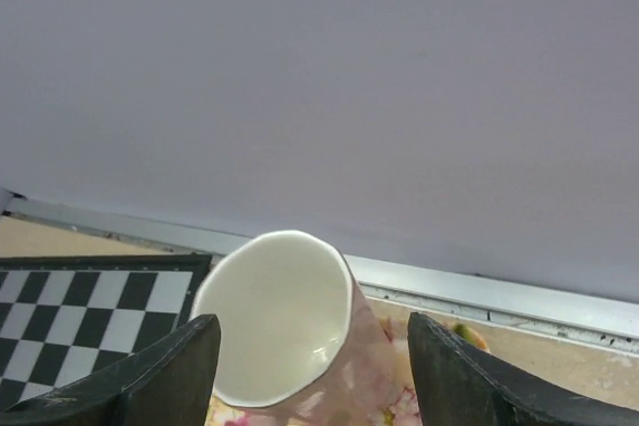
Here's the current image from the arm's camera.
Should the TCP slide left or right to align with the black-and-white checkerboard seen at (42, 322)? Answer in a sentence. To line up with the black-and-white checkerboard seen at (42, 322), the gripper must shift left.
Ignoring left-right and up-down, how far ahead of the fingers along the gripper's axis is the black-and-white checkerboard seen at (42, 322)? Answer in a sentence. The approach depth from the fingertips to the black-and-white checkerboard seen at (42, 322) is about 13.9 cm.
